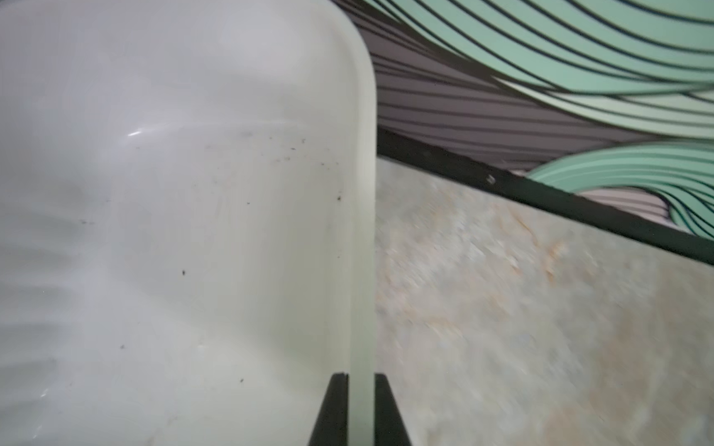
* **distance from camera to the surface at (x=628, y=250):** 24 centimetres
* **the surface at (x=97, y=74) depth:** 13 centimetres
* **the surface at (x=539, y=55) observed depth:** 16 centimetres
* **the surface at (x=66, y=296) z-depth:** 14 centimetres
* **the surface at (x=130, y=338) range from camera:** 14 centimetres
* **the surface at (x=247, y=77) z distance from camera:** 14 centimetres
